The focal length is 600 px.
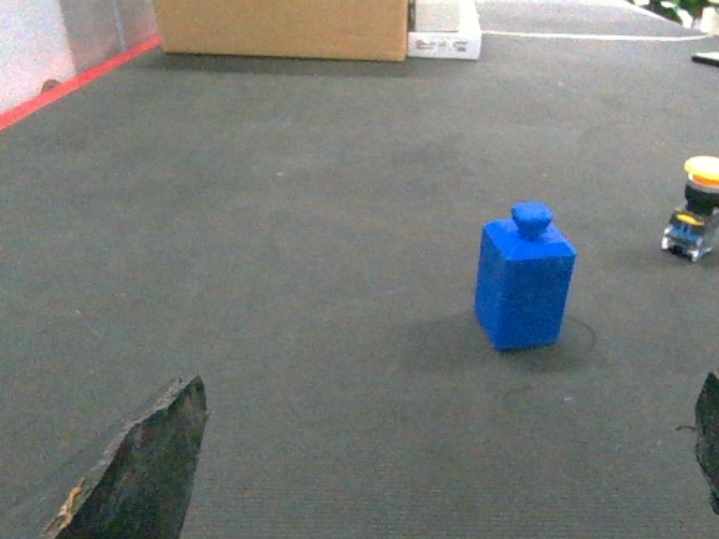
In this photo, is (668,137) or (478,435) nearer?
(478,435)

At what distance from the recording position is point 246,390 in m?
0.358

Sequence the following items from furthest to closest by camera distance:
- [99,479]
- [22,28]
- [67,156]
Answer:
[22,28], [67,156], [99,479]

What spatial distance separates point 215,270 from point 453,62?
2.617ft

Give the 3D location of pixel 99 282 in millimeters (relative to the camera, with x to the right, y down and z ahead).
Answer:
(-196, 10, 463)

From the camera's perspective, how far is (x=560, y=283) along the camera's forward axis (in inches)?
14.20

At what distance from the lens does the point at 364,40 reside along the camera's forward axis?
108.9cm

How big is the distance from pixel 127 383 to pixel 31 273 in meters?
0.171

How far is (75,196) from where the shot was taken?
0.600 meters

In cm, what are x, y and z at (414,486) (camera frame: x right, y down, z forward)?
(2.8, 10.9, 29.7)

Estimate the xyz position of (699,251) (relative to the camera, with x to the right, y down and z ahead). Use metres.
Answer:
(0.276, -0.015, 0.467)

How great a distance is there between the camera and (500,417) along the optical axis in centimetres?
33.4

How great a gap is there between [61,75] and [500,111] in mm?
694

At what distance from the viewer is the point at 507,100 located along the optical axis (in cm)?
89.5

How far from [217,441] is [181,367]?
6.8 cm

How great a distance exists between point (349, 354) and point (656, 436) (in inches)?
7.31

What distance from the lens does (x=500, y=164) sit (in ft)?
2.190

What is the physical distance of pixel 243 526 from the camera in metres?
0.282

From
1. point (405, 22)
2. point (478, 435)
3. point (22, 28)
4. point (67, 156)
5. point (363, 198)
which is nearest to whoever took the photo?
point (478, 435)

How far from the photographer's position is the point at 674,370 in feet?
1.190

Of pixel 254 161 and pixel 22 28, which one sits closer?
pixel 254 161

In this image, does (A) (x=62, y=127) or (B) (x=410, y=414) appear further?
(A) (x=62, y=127)

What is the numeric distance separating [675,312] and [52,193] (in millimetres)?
573
